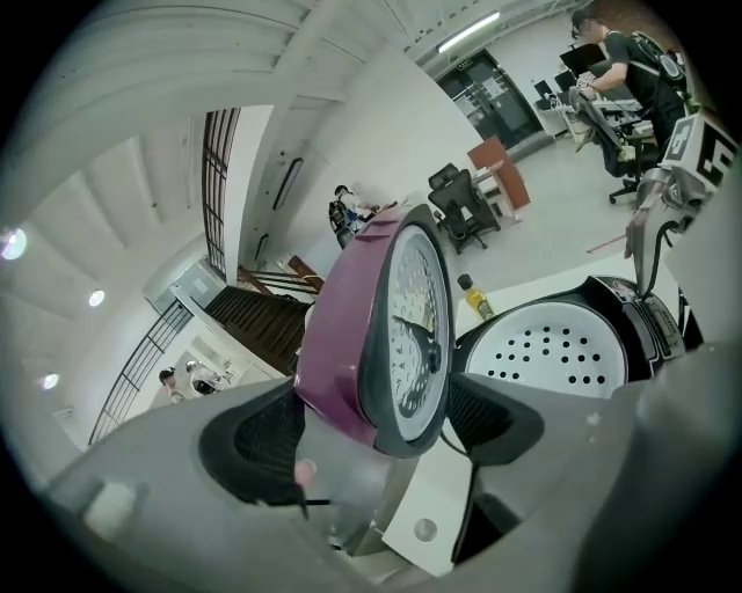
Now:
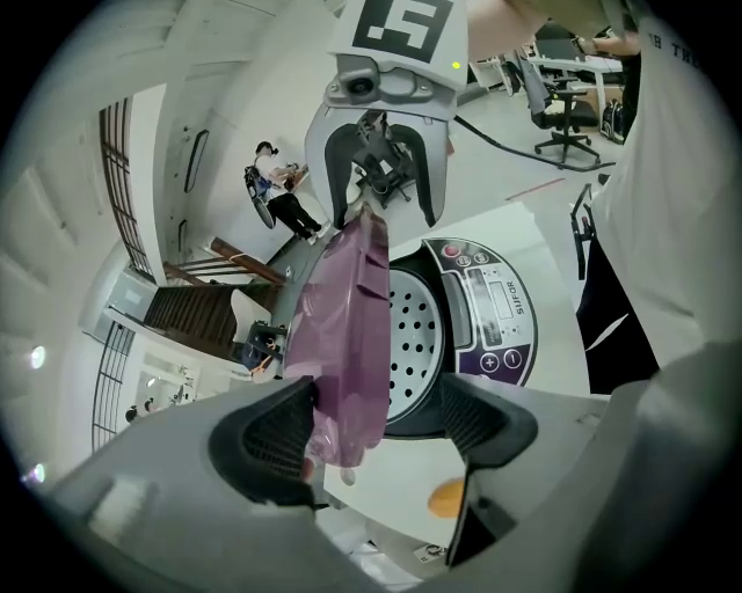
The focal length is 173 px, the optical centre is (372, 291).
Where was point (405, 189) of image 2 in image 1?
[482, 236]
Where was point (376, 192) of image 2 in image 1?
[452, 237]
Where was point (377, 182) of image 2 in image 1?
[455, 227]
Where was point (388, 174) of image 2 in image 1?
[468, 220]
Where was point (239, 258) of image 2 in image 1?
[312, 279]
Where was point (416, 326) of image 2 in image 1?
[580, 359]
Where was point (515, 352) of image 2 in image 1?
out of view
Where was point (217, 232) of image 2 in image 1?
[295, 251]
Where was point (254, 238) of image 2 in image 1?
[326, 264]
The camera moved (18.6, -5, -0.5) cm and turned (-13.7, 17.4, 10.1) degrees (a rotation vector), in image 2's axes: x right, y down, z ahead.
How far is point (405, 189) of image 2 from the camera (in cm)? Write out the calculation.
In image 1: (482, 236)
Lens distortion: too large to triangulate
Estimated depth ≈ 218.6 cm
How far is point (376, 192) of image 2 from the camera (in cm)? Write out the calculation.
In image 1: (452, 237)
Lens distortion: too large to triangulate
Estimated depth ≈ 214.5 cm
